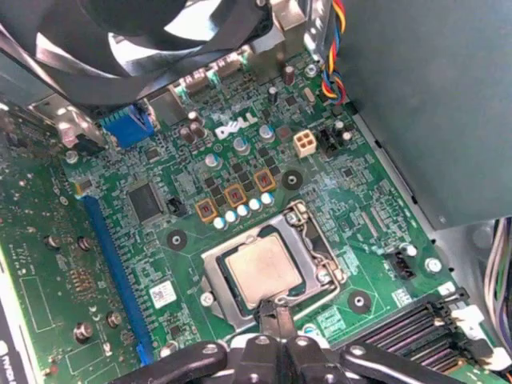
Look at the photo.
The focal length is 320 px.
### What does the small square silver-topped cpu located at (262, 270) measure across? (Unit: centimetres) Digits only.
3.2

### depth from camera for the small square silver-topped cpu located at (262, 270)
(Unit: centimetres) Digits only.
17.2

